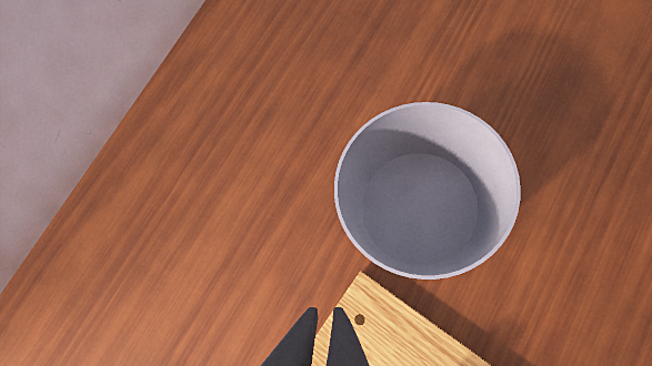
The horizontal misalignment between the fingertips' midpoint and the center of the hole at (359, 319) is 30 mm.
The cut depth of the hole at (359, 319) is 8 mm.
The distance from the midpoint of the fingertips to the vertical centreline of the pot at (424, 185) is 103 mm.
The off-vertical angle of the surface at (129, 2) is 0 deg.
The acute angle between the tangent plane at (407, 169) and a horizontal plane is 0 deg.
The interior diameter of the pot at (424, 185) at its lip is 147 mm.
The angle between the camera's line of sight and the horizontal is 71 deg.
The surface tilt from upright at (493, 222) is 7 deg.
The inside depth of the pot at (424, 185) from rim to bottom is 93 mm.
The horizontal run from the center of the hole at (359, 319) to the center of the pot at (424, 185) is 133 mm.
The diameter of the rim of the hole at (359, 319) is 11 mm.
